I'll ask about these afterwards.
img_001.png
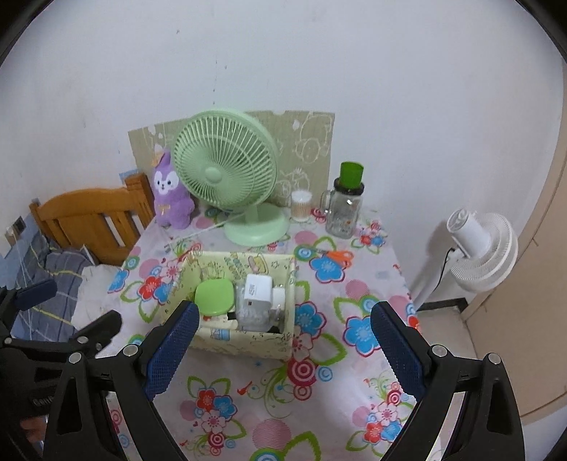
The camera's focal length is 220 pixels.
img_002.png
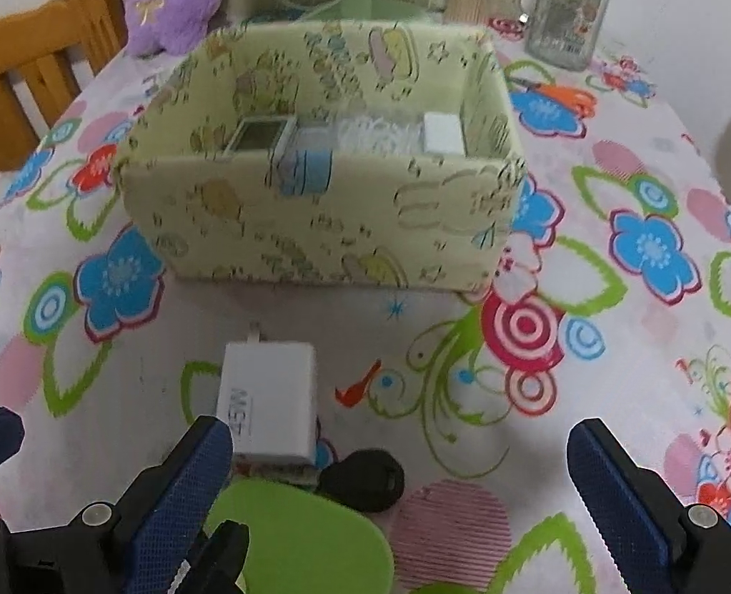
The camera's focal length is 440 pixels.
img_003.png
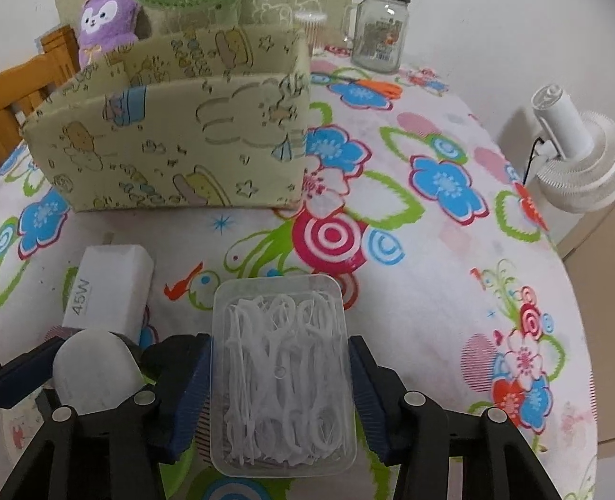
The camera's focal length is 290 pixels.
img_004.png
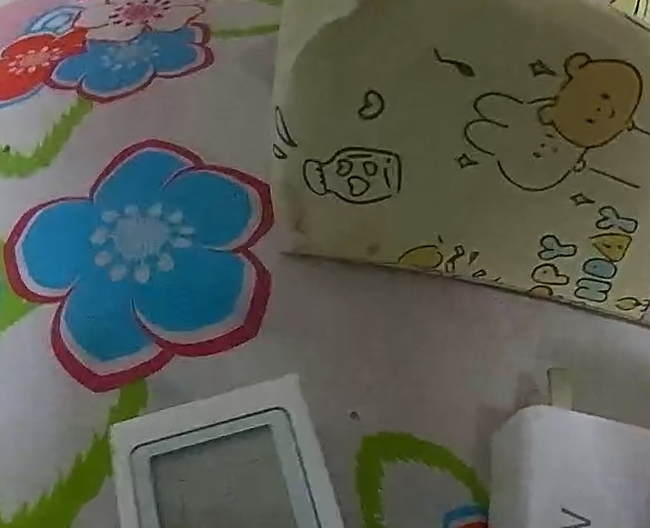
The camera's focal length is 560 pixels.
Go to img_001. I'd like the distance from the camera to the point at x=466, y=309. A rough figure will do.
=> 99 cm
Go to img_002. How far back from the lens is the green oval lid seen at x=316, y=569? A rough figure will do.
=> 17 cm
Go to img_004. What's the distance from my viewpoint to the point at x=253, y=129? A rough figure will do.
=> 21 cm
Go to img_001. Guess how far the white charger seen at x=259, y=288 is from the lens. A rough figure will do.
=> 36 cm
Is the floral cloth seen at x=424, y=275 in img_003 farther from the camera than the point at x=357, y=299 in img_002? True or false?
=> false
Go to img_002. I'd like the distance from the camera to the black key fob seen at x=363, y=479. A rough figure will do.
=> 19 cm
